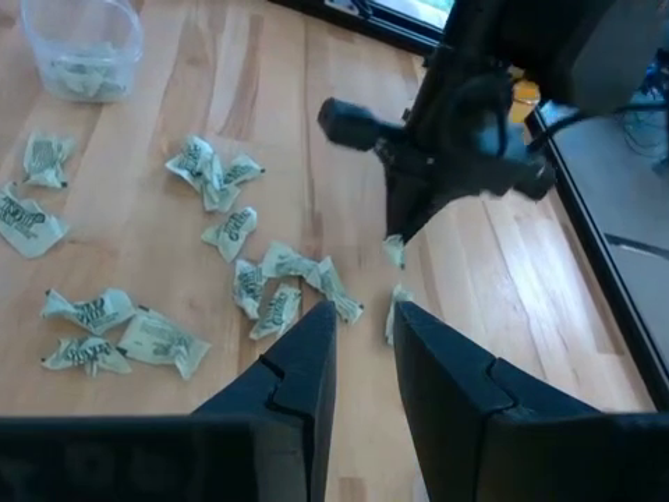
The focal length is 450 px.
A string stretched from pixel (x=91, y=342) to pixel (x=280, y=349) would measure 23.1 centimetres.
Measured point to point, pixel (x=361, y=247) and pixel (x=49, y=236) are 23.8 centimetres apart.
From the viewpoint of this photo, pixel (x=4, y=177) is 31.1 centimetres away.
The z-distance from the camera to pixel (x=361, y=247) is 40.5 centimetres.
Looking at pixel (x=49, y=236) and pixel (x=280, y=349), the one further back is pixel (x=49, y=236).
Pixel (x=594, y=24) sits 22.2 centimetres from the camera.
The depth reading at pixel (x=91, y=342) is 26.3 centimetres.
